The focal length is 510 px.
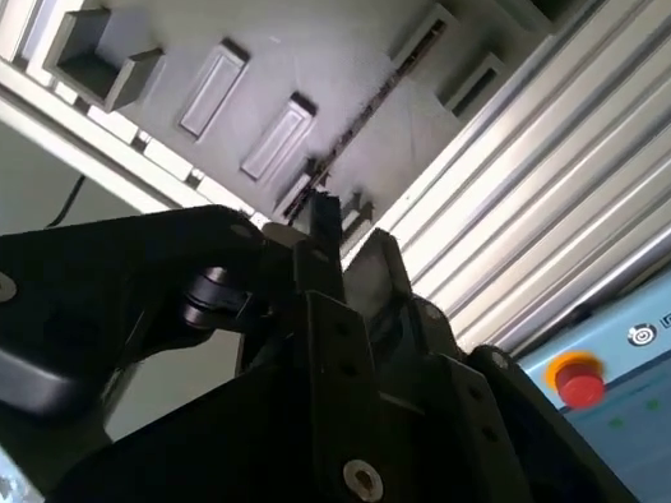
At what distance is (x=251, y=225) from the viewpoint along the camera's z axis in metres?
0.11

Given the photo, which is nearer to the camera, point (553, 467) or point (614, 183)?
point (553, 467)

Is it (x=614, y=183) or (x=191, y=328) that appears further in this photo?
(x=614, y=183)

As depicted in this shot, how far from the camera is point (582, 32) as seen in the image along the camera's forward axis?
274mm

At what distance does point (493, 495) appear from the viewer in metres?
0.07

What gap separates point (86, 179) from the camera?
0.34 m

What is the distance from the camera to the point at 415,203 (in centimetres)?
32.5

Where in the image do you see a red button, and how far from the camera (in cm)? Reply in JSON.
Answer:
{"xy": [578, 382], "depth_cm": 32.2}

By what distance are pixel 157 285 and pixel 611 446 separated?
15.69 inches

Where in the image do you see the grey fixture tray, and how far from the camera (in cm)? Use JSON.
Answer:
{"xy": [305, 31], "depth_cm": 27.3}

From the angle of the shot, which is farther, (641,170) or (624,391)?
(624,391)

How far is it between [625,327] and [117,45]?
352mm

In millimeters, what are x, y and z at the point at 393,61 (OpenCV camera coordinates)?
(32, -104, 277)

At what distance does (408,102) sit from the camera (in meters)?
0.29

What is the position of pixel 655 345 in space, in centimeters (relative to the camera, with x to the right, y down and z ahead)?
(20.7, 6.1, 32.7)

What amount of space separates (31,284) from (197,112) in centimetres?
23.8

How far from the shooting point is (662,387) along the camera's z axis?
349 millimetres

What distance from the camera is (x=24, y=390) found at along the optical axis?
6.2 cm

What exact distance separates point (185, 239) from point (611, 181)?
296 millimetres
